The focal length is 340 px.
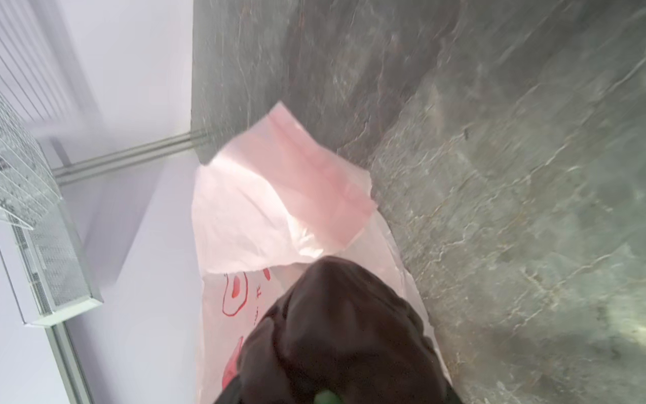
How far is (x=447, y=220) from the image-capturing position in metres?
0.209

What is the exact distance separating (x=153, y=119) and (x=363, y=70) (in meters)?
0.677

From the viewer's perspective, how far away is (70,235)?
2.121 feet

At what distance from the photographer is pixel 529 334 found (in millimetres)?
184

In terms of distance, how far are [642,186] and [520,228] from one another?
54 mm

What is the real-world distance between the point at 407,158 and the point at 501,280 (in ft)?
0.287

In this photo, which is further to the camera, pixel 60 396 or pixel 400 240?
pixel 60 396

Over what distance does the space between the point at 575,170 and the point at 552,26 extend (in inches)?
2.16

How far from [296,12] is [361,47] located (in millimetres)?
85

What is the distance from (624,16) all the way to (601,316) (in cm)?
11.6

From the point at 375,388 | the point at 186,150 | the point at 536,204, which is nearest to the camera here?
the point at 375,388

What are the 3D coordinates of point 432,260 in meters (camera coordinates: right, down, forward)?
(0.076, 0.037, 0.232)

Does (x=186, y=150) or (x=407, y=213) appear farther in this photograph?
(x=186, y=150)

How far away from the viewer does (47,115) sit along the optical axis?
2.065ft

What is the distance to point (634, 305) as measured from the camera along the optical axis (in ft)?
0.446

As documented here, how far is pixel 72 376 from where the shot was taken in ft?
2.281

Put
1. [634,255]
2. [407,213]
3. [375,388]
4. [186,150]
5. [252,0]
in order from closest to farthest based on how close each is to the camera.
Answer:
[375,388] < [634,255] < [407,213] < [252,0] < [186,150]

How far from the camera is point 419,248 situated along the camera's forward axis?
0.240m

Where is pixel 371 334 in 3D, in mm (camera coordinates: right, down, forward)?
(12, 29, 79)

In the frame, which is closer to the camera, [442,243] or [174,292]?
[442,243]

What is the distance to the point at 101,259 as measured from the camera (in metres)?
0.779

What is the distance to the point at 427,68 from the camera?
18.5cm

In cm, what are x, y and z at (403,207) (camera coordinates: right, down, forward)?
(5.8, 0.3, 24.1)
